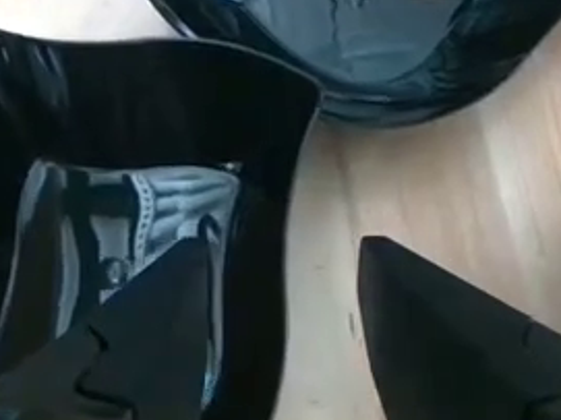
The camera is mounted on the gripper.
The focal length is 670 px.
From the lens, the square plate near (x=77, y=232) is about 16.0 centimetres away.
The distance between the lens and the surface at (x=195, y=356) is 9.1 centimetres.
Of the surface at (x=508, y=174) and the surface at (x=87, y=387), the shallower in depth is the surface at (x=87, y=387).
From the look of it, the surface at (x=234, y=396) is 14.7 centimetres from the camera.
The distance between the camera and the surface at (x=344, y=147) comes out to 16.4 centimetres.
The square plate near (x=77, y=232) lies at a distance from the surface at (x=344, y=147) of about 6.8 centimetres.
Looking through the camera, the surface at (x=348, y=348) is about 15.0 centimetres away.
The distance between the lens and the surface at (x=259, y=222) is 15.6 centimetres.
